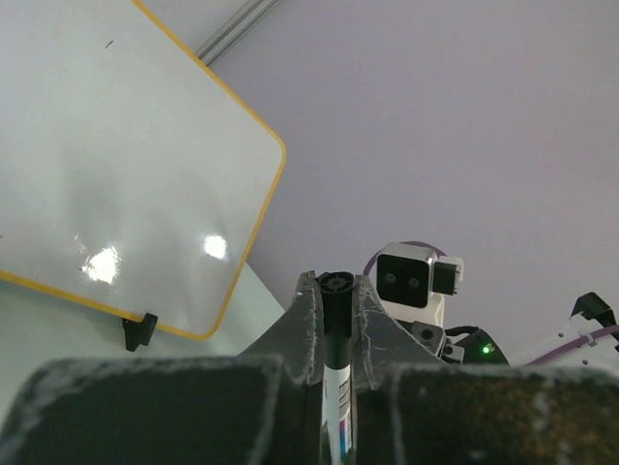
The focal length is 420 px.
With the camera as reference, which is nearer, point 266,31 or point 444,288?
point 444,288

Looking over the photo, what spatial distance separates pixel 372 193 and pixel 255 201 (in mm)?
334

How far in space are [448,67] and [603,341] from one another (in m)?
0.564

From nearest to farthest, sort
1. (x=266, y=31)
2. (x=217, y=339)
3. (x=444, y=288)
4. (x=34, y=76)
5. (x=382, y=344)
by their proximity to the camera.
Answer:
(x=382, y=344), (x=444, y=288), (x=34, y=76), (x=217, y=339), (x=266, y=31)

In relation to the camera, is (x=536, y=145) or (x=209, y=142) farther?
(x=536, y=145)

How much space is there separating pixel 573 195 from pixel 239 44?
2.339ft

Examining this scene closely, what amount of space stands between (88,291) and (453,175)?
0.629 meters

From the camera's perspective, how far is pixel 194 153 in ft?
1.559

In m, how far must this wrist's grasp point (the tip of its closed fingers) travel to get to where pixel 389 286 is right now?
0.178

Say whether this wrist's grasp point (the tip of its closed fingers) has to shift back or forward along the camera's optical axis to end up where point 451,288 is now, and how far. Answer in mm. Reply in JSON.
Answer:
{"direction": "forward", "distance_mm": 157}

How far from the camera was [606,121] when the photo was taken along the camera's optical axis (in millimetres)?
703

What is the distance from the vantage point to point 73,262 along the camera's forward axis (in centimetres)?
39.0

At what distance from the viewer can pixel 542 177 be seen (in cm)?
73.7

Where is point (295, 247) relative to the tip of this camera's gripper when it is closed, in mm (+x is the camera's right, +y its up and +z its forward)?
(-38, -12, 706)

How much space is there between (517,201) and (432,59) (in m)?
0.315

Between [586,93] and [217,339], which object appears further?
[586,93]

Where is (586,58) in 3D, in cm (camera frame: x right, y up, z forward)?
(50.2, 31.5, 70.4)

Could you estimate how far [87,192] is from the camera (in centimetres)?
39.5

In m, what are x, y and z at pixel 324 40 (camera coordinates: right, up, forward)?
(0.031, 0.378, 0.817)

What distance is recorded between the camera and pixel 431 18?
0.767 meters

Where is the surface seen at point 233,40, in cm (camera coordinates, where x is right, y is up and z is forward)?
(-15.0, 38.4, 84.7)

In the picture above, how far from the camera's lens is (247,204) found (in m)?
0.534

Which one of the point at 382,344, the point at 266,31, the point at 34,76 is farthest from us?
the point at 266,31

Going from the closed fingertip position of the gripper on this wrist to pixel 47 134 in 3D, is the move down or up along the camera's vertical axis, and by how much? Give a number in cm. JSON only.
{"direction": "up", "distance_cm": 10.2}

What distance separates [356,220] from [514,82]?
15.43 inches

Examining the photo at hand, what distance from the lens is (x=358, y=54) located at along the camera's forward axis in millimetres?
804

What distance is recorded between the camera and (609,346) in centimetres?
39.1
